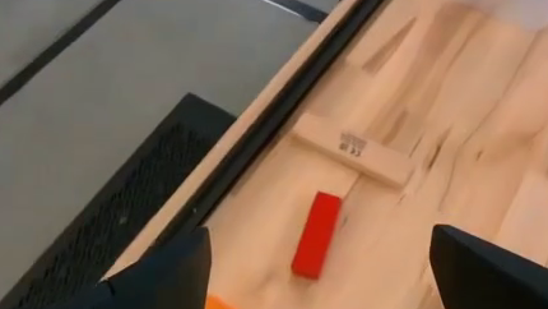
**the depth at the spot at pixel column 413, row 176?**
39.4 centimetres

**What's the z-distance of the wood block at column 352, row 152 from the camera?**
39.8 centimetres

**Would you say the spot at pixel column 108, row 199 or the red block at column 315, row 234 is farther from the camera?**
the spot at pixel column 108, row 199

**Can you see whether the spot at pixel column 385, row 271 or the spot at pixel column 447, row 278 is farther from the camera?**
the spot at pixel column 385, row 271

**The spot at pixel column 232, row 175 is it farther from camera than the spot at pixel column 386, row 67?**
no

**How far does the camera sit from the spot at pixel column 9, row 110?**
157.2 centimetres

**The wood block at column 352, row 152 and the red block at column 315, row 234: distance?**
9.1 centimetres

